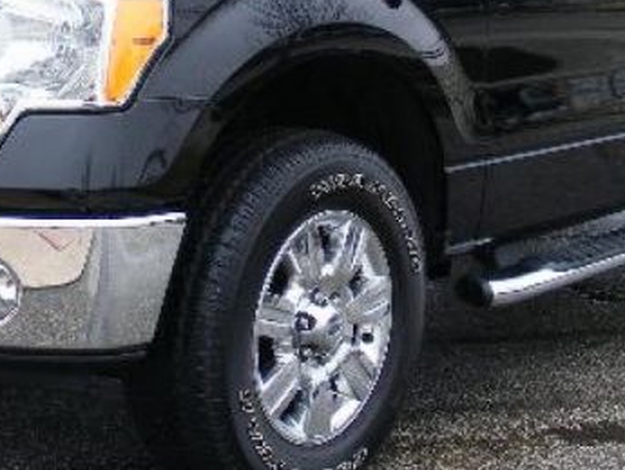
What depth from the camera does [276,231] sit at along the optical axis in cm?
324

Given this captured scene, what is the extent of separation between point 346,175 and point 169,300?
0.54 meters

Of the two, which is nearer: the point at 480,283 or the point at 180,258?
the point at 180,258

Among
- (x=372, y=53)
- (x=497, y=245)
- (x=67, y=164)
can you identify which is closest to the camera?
(x=67, y=164)

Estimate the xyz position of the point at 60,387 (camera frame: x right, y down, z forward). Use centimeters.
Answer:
(-54, 33, 324)

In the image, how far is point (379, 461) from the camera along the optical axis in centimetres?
383

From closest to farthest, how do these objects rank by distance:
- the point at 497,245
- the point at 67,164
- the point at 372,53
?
the point at 67,164, the point at 372,53, the point at 497,245

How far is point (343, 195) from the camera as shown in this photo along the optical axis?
135 inches

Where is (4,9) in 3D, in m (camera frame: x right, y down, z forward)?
(-0.61, -0.45, 2.93)

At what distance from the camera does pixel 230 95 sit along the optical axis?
10.2ft

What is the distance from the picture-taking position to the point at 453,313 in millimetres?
5468

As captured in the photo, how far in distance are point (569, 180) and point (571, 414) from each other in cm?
66

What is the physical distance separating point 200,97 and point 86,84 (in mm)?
243

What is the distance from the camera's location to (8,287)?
9.82 feet

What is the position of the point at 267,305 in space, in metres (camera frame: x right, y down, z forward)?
(-0.10, 0.16, 3.32)

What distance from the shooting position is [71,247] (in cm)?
292

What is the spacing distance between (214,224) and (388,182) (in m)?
0.56

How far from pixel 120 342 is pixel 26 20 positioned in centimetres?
67

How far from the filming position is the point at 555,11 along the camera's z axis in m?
4.12

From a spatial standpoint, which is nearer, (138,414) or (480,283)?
(138,414)

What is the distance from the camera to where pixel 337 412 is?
354cm

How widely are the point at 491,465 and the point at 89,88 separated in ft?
5.04

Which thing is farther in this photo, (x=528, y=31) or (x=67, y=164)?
(x=528, y=31)
